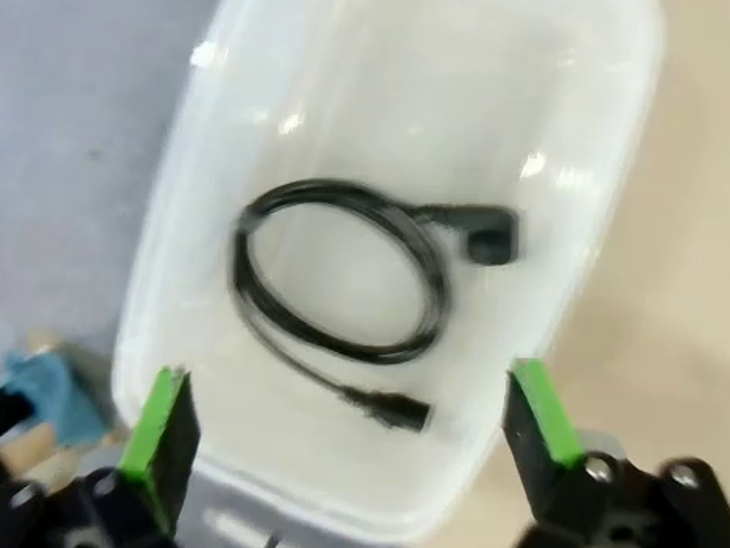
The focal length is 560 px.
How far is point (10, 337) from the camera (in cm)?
156.4
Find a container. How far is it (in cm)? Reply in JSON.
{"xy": [417, 42], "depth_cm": 34.9}
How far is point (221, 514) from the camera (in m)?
1.468
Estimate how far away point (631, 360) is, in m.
0.366
